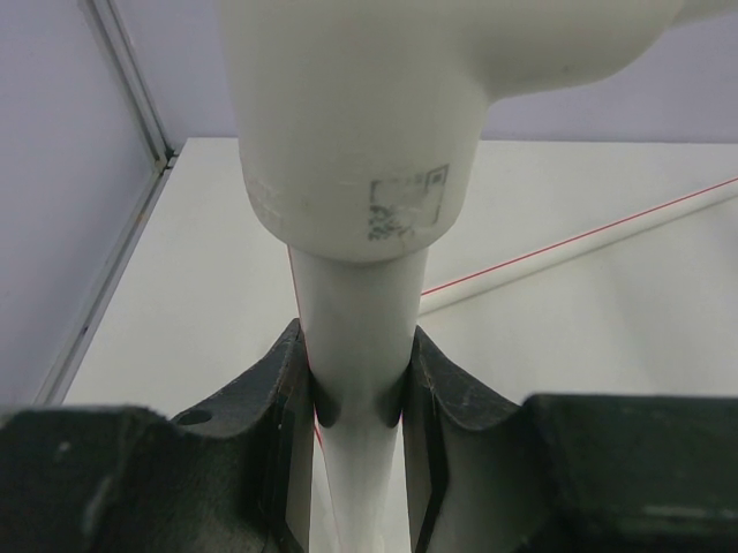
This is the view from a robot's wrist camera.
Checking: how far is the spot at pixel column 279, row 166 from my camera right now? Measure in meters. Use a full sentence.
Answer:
From where the picture was taken, the spot at pixel column 279, row 166 is about 0.066 meters away.
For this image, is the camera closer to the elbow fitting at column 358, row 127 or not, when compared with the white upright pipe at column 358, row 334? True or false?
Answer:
True
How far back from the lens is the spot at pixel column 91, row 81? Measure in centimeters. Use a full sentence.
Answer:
From where the picture was taken, the spot at pixel column 91, row 81 is about 53.9 centimeters away.
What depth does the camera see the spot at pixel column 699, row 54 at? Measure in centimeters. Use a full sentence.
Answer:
The camera sees the spot at pixel column 699, row 54 at a depth of 57.3 centimeters.
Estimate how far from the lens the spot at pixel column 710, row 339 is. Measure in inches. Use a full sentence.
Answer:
In this image, the depth of the spot at pixel column 710, row 339 is roughly 17.7 inches.
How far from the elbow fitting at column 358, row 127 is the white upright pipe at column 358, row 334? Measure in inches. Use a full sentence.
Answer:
The distance of the white upright pipe at column 358, row 334 from the elbow fitting at column 358, row 127 is about 1.9 inches.
